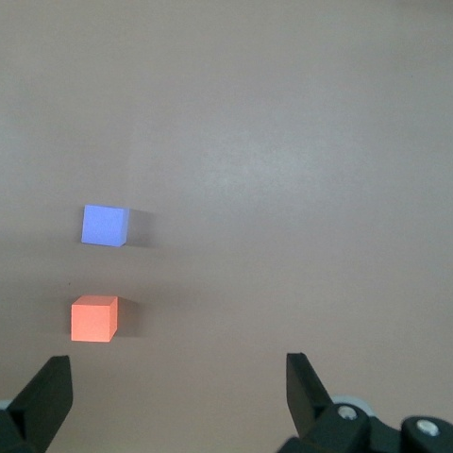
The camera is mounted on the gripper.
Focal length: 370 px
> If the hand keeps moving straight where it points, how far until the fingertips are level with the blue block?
40.5 centimetres
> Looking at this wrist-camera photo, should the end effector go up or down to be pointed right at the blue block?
up
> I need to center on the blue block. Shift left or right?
left
